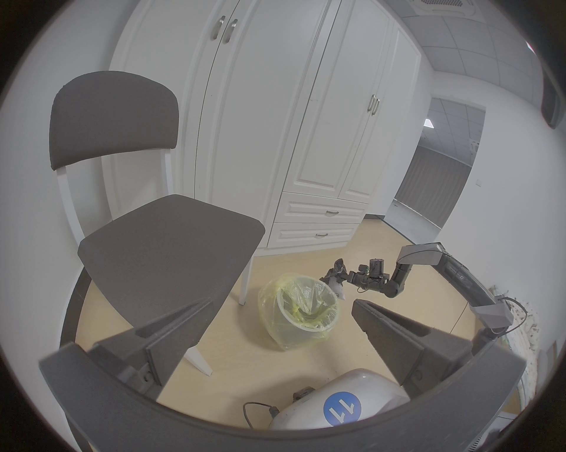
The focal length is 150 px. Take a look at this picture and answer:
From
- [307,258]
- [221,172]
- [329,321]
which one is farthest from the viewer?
[307,258]

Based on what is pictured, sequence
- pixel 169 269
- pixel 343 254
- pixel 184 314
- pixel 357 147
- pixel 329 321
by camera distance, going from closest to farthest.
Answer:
pixel 184 314 < pixel 169 269 < pixel 329 321 < pixel 357 147 < pixel 343 254

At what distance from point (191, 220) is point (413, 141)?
115.83 inches

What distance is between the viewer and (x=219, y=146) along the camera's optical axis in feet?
1.70

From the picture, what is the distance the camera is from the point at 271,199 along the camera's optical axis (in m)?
0.75

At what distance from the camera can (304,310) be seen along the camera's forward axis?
50.1 cm

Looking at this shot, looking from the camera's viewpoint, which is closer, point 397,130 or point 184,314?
point 184,314

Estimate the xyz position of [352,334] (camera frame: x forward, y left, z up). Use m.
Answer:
(0.626, -0.348, -0.543)

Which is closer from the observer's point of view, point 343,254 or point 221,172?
point 221,172

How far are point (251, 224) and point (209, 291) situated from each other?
243 mm

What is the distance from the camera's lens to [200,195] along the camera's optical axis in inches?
23.26

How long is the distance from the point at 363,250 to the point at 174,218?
4.958 ft

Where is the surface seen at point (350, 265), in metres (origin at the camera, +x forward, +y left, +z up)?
(1.128, -0.534, -0.305)

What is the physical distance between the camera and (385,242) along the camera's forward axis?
1.71 m

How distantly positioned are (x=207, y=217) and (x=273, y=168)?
1.280 feet

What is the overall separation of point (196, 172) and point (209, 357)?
27.65 inches

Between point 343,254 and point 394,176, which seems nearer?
point 343,254

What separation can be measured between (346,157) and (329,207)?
0.32 meters

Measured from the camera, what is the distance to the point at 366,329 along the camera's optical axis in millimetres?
70

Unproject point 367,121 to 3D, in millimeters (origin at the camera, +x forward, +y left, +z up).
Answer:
(686, -477, 595)

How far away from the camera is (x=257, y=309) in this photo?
0.65 m

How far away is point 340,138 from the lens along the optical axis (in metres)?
0.70

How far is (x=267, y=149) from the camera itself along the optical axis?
60.0 centimetres
